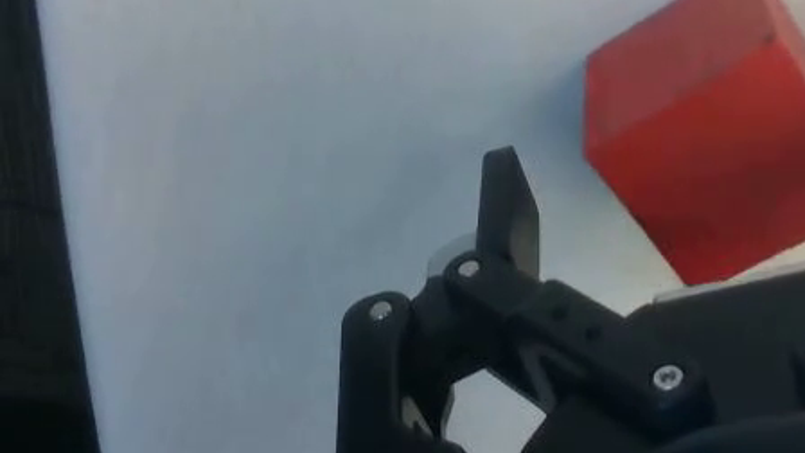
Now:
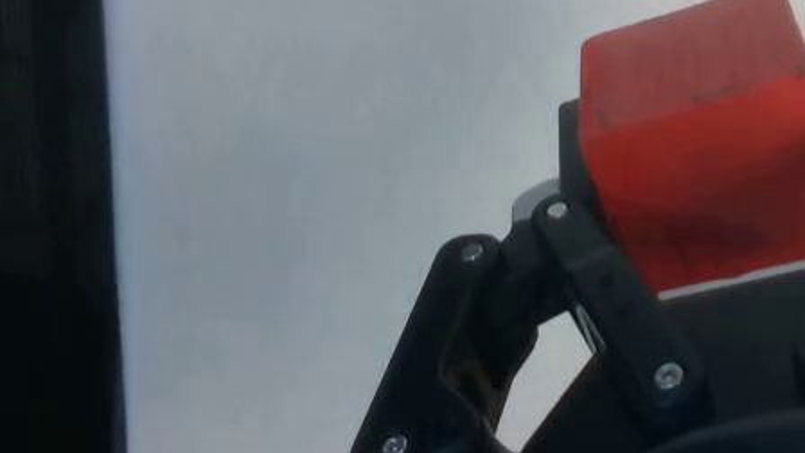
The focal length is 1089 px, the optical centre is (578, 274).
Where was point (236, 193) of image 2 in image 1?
out of view
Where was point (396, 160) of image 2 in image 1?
out of view
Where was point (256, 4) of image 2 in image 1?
[247, 430]
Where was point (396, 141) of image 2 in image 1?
out of view
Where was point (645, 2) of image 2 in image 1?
hidden
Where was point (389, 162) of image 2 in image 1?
out of view
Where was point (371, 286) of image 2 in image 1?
out of view
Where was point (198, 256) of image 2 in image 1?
out of view
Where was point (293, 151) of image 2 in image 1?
out of view
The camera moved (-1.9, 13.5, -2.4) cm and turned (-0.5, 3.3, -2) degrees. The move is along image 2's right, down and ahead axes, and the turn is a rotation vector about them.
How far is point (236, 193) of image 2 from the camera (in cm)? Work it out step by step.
Same point in image 1: out of view, so can't triangulate
Estimated depth: about 41.9 cm
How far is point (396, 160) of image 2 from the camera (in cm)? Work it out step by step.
Same point in image 1: out of view, so can't triangulate
Estimated depth: about 41.0 cm
